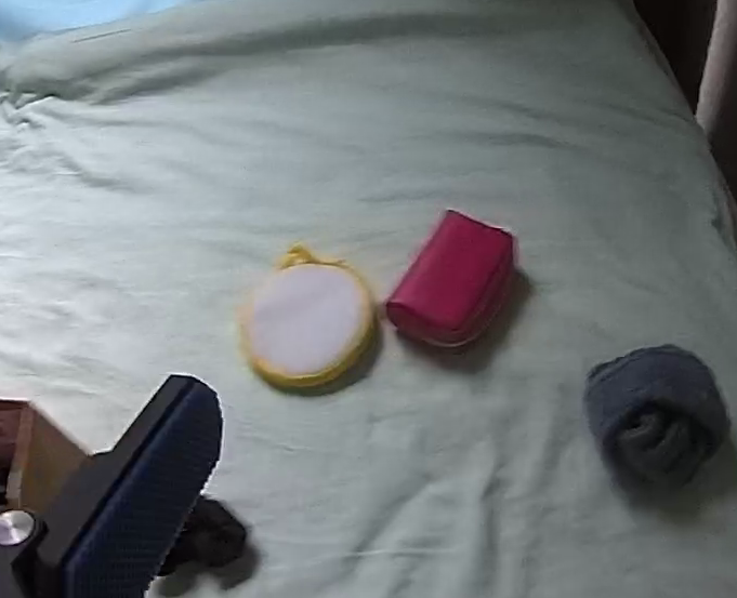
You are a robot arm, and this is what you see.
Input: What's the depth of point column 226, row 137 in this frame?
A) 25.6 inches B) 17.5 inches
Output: A
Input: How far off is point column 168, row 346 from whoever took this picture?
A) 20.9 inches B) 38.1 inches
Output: A
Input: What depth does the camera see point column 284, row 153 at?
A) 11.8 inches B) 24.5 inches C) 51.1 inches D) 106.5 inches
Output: B
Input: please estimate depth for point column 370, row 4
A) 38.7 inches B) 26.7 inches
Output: B
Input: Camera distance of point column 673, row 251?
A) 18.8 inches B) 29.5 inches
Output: A
